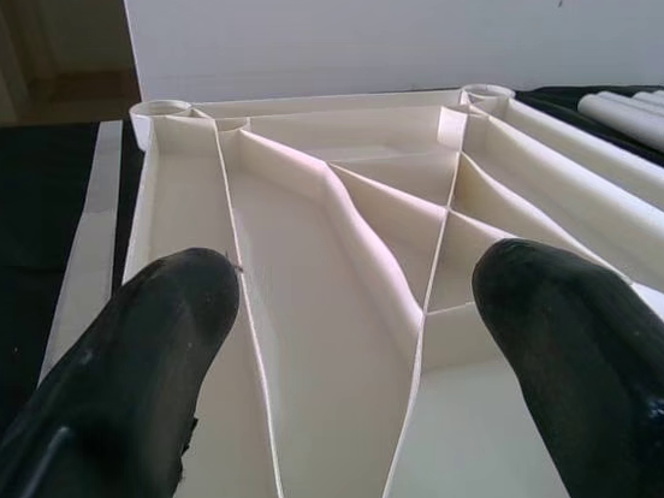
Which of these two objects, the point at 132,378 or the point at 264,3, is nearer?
the point at 132,378

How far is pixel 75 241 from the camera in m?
0.303

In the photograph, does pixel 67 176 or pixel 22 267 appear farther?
pixel 67 176

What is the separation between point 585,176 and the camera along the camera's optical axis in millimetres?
311

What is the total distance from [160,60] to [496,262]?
0.506 metres

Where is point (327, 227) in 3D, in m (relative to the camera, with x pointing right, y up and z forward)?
(-0.003, 0.013, 0.303)

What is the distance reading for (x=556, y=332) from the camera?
74 mm

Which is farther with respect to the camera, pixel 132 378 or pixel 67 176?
pixel 67 176

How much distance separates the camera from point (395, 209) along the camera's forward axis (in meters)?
0.290

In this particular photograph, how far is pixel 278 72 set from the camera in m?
0.547

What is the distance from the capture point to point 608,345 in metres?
0.064

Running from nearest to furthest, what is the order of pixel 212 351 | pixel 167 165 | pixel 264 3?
1. pixel 212 351
2. pixel 167 165
3. pixel 264 3

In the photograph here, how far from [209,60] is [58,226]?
281mm

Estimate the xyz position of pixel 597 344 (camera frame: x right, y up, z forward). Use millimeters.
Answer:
(35, -13, 65)

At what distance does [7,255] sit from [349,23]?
42.1 cm

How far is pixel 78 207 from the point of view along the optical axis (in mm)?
343

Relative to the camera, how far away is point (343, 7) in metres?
0.532

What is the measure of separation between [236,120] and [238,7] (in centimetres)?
19.2

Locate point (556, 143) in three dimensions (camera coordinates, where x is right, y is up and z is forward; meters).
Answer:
(0.174, 0.082, 0.382)

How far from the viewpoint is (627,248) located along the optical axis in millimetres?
280

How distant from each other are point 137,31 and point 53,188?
0.699ft

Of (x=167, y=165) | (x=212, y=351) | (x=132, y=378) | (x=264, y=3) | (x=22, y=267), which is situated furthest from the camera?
(x=264, y=3)

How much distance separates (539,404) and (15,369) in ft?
0.709
